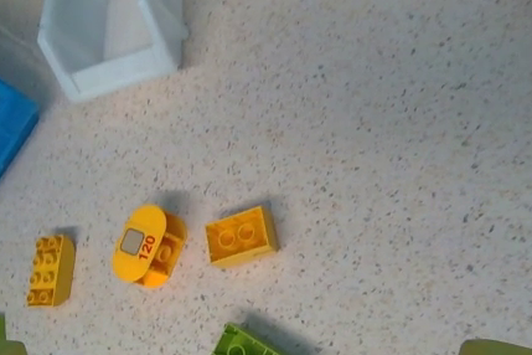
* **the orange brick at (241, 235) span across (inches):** 1.4
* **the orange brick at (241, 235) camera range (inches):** 14.0
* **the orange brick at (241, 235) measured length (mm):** 52
